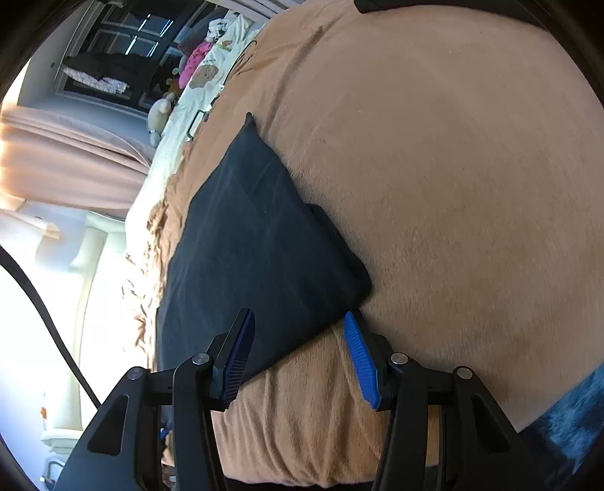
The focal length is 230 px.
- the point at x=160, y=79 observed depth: 126 centimeters.
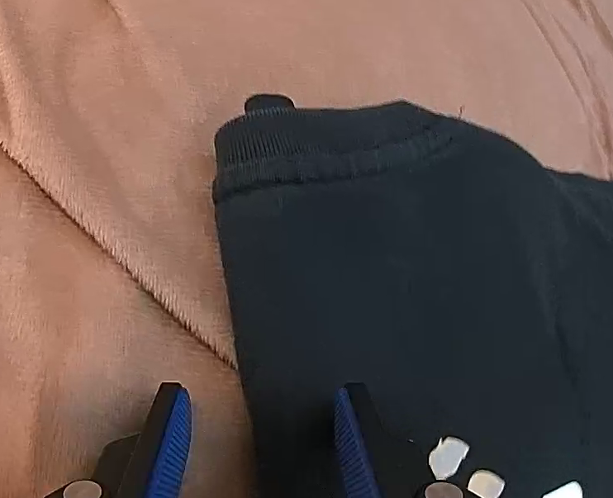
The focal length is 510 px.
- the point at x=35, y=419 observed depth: 10 centimeters.
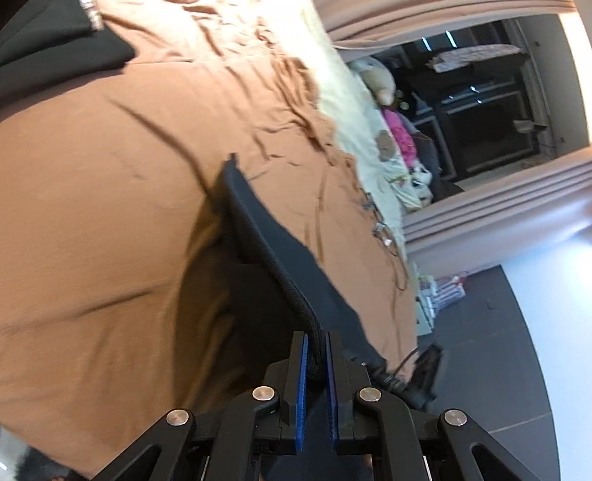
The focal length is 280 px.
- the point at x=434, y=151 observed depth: 177 centimeters.
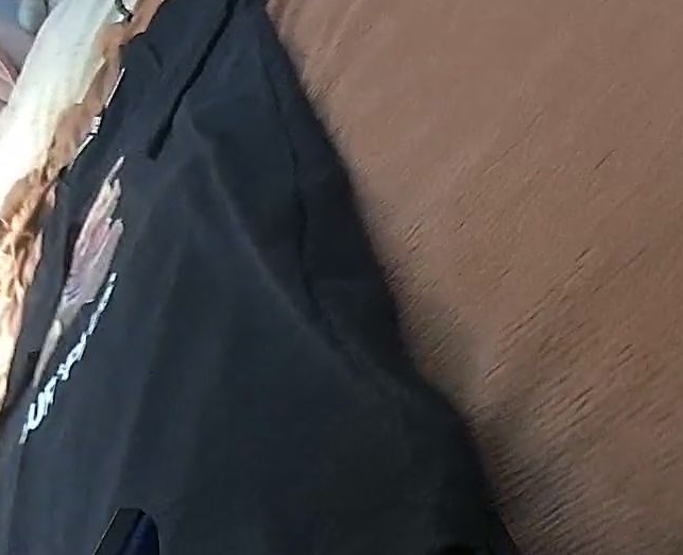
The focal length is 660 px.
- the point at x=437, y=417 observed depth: 13 centimeters.
